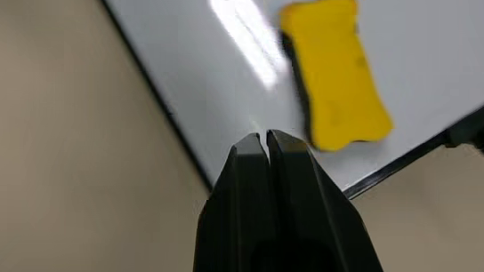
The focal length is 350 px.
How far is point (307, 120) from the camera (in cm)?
16.4
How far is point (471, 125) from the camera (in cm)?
16.4
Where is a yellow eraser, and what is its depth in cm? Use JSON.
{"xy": [346, 112], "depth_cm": 15.6}
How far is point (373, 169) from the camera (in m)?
0.160
